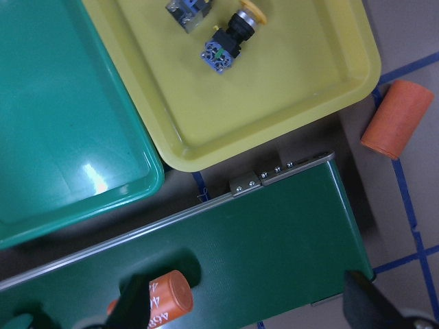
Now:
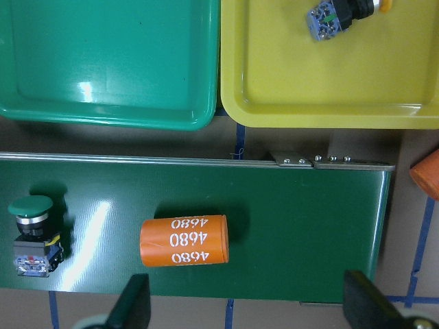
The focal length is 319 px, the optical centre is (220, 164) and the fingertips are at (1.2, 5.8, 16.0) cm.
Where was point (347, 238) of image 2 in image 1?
[325, 235]
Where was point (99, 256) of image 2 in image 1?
out of view
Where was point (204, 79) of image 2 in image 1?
[142, 147]
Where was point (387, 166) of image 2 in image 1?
[328, 156]
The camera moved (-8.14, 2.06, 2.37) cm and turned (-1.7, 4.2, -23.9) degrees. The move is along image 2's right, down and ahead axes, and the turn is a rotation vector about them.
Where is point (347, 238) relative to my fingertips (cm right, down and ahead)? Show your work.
Match in image 1: (325, 235)
Lens distortion: small
With the camera's turn undone = (325, 235) rotated by (1.7, -4.2, 23.9) degrees = (265, 255)
Parallax in x = 265 − 347 = -82 px
Pixels from centre = 265 − 220 = 45 px
Depth = (focal length × move right − pixels from centre × move ahead) / parallax = (319 × (-8.14) − 45 × 2.37) / (-82) = (-2596.66 − 106.65) / (-82) = -2703.31 / (-82) = 33.0 cm
Right of the camera = (x − centre x) × depth / focal length = (347 − 220) × 33.0 / 319 = 13.1 cm
Down from the camera = (y − centre y) × depth / focal length = (238 − 164) × 33.0 / 319 = 7.7 cm
Offset = (right, down, depth) − fingertips = (13.1, 7.7, 33.0) − (1.2, 5.8, 16.0) = (11.9, 1.9, 17.0) cm
Is that point where the fingertips would close? no
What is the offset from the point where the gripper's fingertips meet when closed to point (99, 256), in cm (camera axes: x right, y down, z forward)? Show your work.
Match in image 1: out of view, so can't triangulate
Depth ≈ 34.1 cm
Right of the camera = (x − centre x) × depth / focal length = (99 − 220) × 34.1 / 319 = -12.9 cm
Down from the camera = (y − centre y) × depth / focal length = (256 − 164) × 34.1 / 319 = 9.8 cm
Offset = (right, down, depth) − fingertips = (-12.9, 9.8, 34.1) − (1.2, 5.8, 16.0) = (-14.1, 4.0, 18.1) cm
Is that point where the fingertips would close? no
